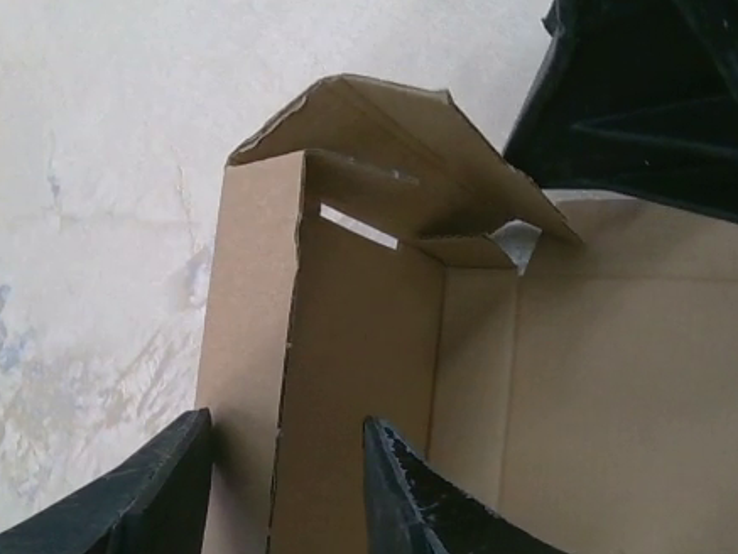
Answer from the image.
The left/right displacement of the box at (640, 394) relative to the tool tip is 118 millimeters right.
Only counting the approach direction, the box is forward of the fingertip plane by 50 millimeters.
